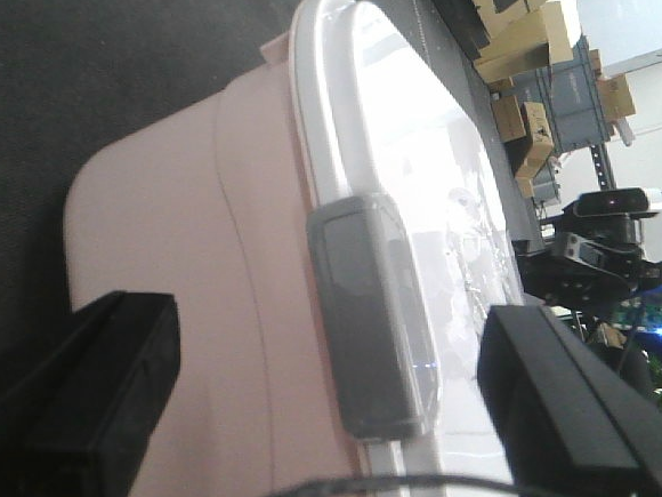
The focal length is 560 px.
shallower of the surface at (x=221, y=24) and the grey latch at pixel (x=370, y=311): grey latch at pixel (x=370, y=311)
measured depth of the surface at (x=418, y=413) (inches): 5.9
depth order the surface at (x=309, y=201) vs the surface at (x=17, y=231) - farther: surface at (x=17, y=231)
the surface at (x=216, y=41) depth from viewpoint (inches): 16.4
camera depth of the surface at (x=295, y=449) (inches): 6.4
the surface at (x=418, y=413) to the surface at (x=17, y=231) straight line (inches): 7.0
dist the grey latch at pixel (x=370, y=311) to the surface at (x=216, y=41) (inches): 13.0
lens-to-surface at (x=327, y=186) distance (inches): 6.5
